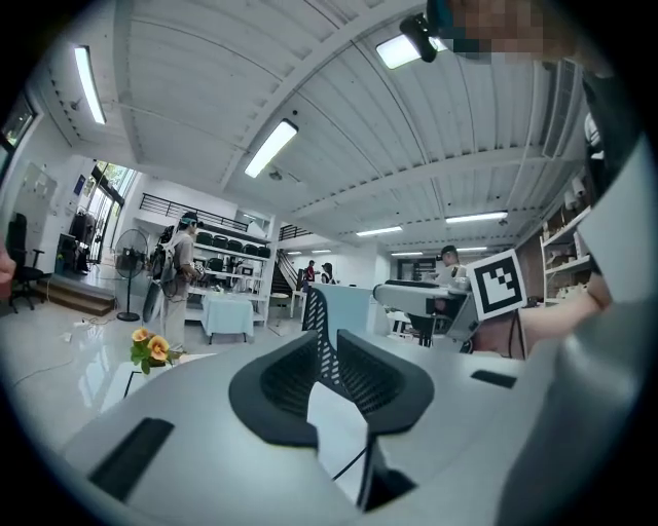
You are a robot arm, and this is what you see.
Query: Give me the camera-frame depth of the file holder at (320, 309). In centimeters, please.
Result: 49.9 centimeters.
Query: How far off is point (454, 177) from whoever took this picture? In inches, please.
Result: 74.6 inches.
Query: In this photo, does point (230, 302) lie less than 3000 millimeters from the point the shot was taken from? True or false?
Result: True.
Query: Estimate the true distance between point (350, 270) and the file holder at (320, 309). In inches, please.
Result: 189.4 inches.
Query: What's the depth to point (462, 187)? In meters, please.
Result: 2.053 meters.
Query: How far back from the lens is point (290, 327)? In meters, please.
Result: 3.212 meters.
